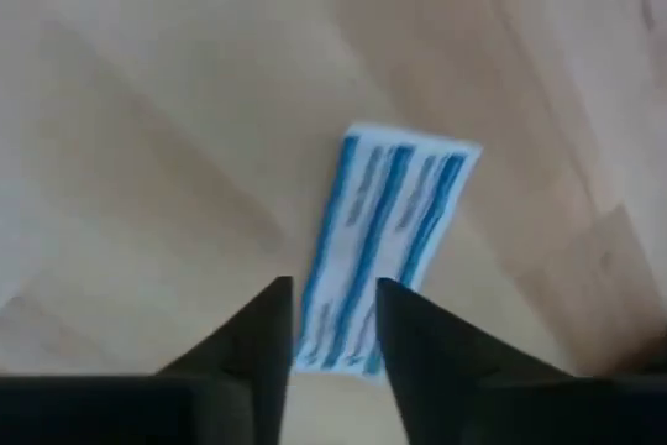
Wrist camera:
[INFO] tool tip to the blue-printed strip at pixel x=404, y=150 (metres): 0.04
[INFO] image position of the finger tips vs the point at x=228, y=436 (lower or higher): higher
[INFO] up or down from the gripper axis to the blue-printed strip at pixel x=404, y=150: up
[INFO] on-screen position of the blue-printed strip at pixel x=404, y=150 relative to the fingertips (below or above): above
